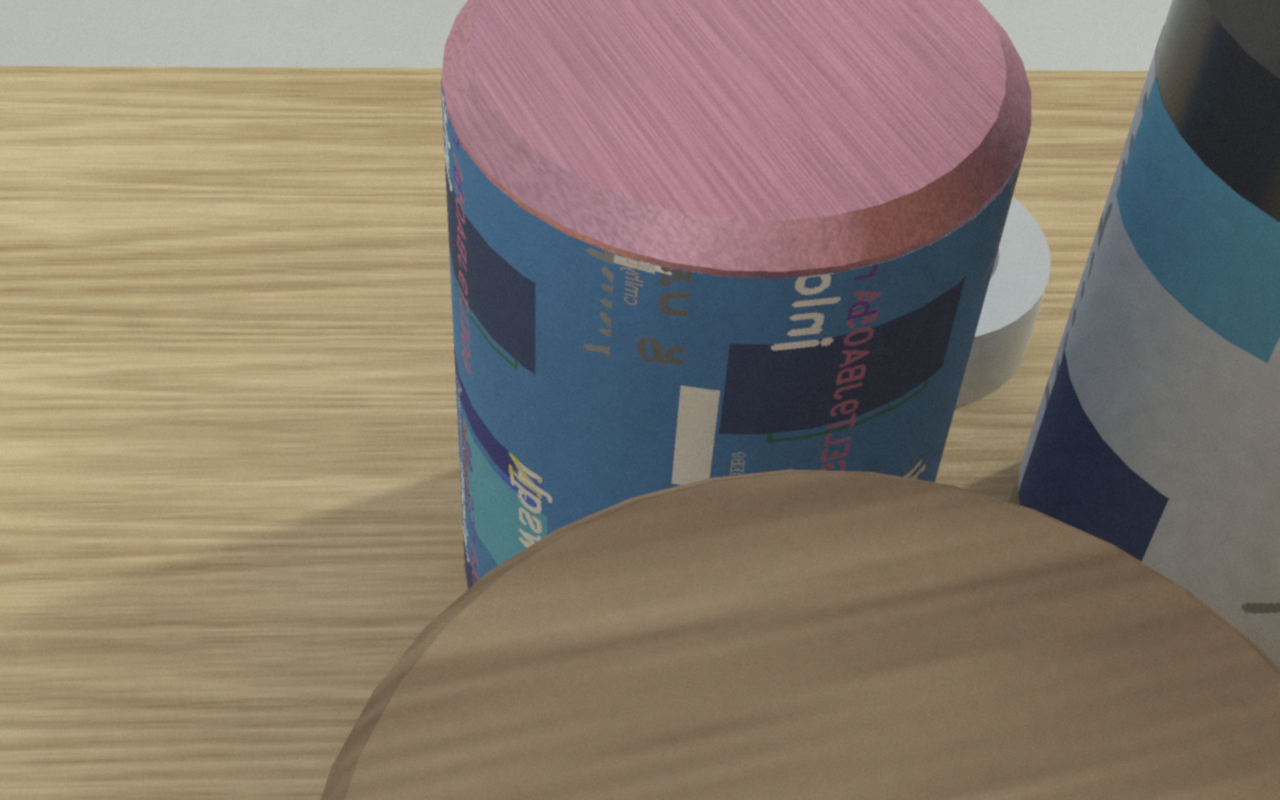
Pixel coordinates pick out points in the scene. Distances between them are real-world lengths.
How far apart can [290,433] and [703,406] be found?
0.13 m

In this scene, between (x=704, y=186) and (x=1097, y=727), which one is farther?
(x=704, y=186)

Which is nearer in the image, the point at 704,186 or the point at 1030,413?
the point at 704,186

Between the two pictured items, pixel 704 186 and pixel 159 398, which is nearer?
pixel 704 186

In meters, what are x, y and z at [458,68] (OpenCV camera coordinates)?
(-0.022, -0.041, 0.209)

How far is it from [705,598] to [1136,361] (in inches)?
5.44

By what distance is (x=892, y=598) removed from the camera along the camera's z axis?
0.391ft

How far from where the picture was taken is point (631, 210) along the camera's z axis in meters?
0.19

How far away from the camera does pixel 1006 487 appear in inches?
12.20

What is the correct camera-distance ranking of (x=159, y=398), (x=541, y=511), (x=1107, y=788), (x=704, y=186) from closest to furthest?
(x=1107, y=788) < (x=704, y=186) < (x=541, y=511) < (x=159, y=398)

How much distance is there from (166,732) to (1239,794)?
196mm

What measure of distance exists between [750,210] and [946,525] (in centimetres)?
7.5

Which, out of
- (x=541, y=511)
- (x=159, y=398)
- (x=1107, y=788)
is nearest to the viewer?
(x=1107, y=788)

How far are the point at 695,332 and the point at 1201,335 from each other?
0.239ft

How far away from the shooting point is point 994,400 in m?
0.32

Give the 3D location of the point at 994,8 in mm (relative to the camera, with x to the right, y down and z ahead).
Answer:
(374, -413, 1806)

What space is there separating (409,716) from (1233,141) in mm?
140

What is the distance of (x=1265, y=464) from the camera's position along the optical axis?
23.0 centimetres

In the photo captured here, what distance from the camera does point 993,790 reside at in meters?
0.11

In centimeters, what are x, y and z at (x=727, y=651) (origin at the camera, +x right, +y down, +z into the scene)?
(0.6, 1.7, 11.5)

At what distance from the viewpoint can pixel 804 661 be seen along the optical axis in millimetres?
115

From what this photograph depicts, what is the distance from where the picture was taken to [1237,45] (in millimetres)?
203

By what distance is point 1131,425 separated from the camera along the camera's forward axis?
0.24 meters
